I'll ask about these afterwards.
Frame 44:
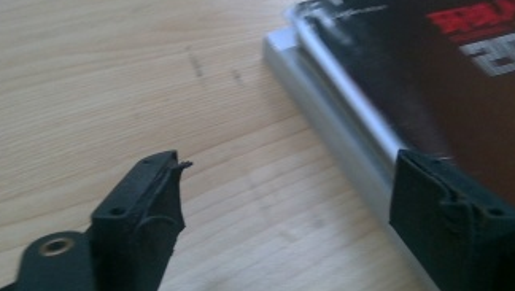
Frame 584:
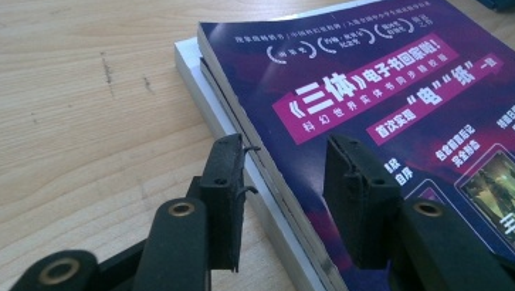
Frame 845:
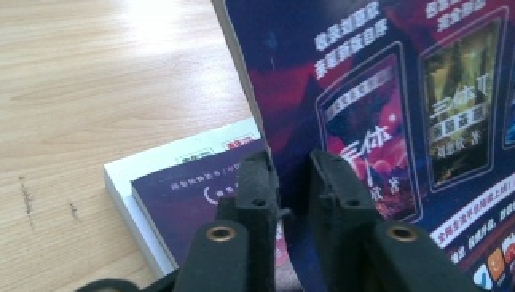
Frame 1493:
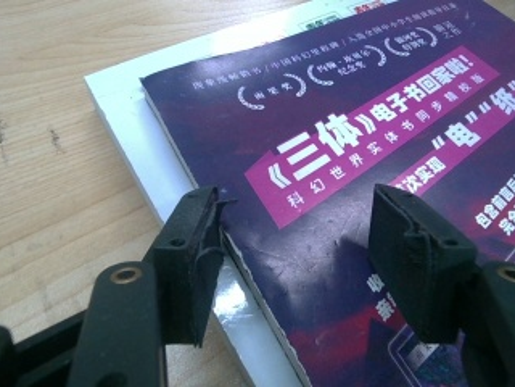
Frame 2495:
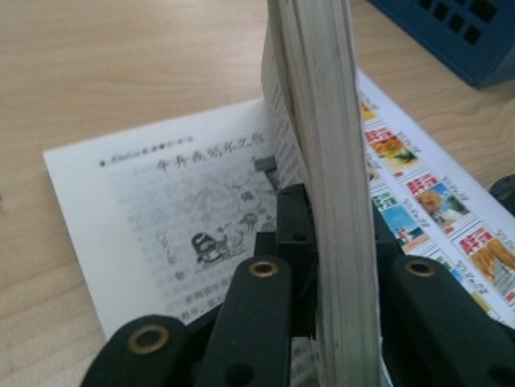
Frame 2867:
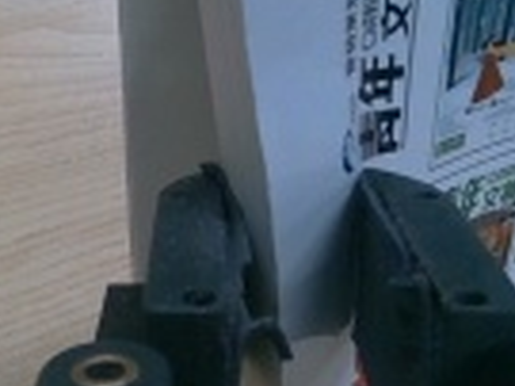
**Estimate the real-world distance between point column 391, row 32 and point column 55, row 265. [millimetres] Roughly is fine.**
Approximately 100 mm

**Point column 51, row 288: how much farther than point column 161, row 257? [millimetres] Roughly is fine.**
Approximately 86 mm

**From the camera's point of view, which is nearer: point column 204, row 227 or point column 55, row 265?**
Point column 204, row 227

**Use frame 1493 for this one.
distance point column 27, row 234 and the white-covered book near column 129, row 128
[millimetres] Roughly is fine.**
Approximately 63 mm

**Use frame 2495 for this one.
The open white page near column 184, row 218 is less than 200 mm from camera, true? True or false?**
True

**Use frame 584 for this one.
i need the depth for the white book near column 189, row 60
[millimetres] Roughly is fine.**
Approximately 179 mm

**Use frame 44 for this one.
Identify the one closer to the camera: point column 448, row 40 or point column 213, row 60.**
Point column 448, row 40

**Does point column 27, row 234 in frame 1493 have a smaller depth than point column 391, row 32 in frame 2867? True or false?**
False

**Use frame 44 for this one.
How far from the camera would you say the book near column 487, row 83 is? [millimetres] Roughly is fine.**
Approximately 161 mm

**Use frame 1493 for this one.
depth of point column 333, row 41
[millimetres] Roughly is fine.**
Approximately 155 mm

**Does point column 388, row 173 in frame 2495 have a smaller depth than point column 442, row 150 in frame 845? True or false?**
False

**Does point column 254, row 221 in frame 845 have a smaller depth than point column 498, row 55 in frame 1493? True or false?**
True

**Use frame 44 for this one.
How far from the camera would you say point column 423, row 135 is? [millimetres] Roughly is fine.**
Approximately 142 mm

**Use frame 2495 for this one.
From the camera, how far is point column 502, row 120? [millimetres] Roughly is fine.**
Approximately 248 mm

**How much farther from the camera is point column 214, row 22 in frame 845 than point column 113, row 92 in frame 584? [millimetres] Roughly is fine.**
216 mm

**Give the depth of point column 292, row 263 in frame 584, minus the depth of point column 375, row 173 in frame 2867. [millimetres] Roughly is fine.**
29 mm

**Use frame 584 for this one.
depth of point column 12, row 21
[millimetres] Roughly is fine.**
Approximately 207 mm

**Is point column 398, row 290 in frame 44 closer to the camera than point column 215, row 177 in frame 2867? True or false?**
False

